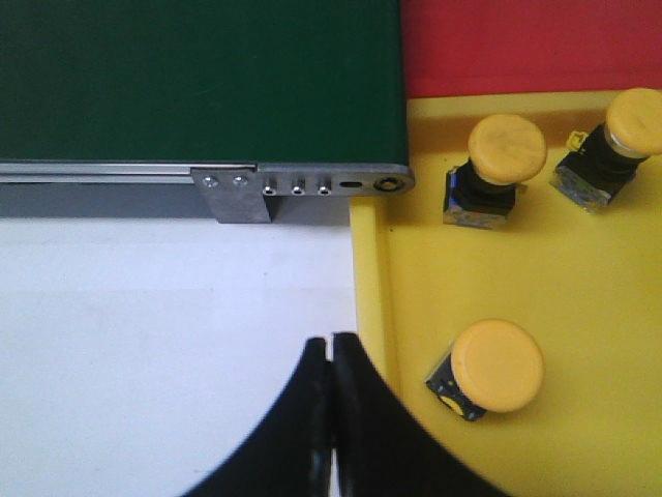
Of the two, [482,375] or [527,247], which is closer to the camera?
[482,375]

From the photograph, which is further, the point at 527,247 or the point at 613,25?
the point at 613,25

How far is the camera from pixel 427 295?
11.85 inches

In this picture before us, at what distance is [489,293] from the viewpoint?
0.301 metres

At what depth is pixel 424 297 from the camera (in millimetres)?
301

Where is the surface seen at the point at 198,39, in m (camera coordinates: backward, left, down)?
(-0.282, 0.071, -0.108)

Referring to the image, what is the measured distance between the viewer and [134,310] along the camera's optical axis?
11.94 inches

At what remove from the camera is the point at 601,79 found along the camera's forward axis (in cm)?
32.1

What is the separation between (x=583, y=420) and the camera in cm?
27.6

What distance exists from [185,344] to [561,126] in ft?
0.867

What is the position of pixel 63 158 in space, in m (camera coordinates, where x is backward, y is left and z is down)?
(-0.258, 0.133, -0.039)

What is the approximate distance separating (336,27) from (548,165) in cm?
16.1

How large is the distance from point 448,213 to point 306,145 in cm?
9.9

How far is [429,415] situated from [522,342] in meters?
0.085

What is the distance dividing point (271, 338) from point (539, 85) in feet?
0.738

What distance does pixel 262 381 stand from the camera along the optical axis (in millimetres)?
287

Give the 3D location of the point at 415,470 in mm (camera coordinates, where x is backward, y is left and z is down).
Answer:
(-65, -11, 30)

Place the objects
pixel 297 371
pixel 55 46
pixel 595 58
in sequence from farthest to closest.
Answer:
pixel 595 58
pixel 55 46
pixel 297 371

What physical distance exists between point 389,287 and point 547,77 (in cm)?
16.7

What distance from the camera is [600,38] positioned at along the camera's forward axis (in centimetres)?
36.8

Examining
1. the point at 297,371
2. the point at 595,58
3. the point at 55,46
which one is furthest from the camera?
the point at 595,58

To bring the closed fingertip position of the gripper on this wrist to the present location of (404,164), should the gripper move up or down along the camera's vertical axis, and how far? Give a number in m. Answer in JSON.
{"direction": "up", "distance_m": 0.068}

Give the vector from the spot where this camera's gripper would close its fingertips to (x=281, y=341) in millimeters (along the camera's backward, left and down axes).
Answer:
(-179, 30, 29)

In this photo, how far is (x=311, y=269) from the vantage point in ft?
1.021

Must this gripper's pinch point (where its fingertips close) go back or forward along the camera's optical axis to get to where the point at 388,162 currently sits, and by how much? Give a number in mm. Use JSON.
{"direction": "forward", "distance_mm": 139}

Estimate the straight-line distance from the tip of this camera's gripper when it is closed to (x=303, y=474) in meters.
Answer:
0.052
